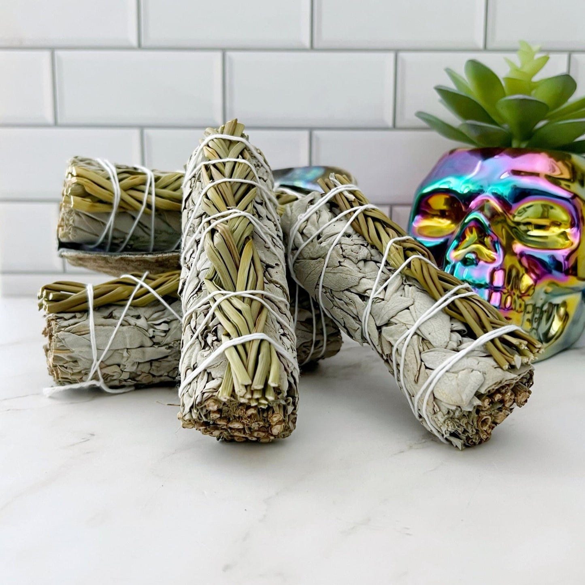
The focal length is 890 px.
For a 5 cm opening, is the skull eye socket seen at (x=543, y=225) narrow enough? Yes.
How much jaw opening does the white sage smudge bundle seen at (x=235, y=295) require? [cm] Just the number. 3.2
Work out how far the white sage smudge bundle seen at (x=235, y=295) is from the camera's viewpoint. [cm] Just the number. 27.1
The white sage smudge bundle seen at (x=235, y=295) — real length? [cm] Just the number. 9.8
